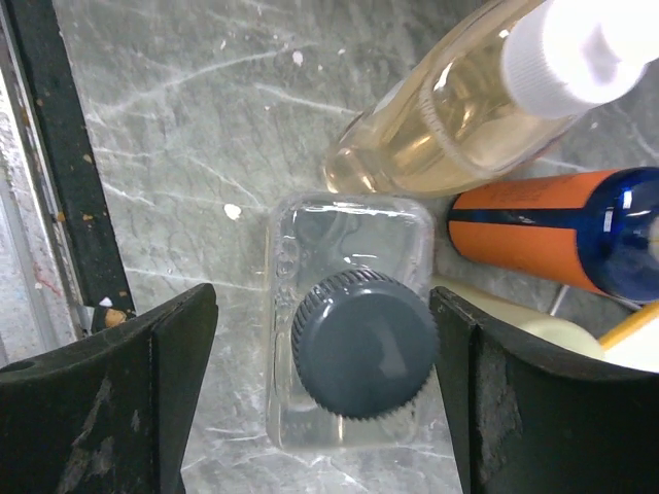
Q: Say whether pixel (533, 465) sits closer to the lens than the squarish bottle at (350, 252) does.
A: yes
Q: Between pixel (525, 136) and pixel (20, 232), which is nearer the lens?
A: pixel (525, 136)
Q: Is it more than 600 mm from the camera to pixel (367, 68)?
A: no
Q: Give the depth of pixel (282, 175) relative to the camera. (in mm)
A: 264 mm
Q: Estimate the camera's range to pixel (89, 451). (in mm)
A: 71 mm
Q: Straight-line distance, the squarish bottle at (350, 252) to pixel (367, 68)? (in mm)
A: 194 mm
Q: Estimate the camera's range to pixel (27, 249). (in mm)
A: 241 mm
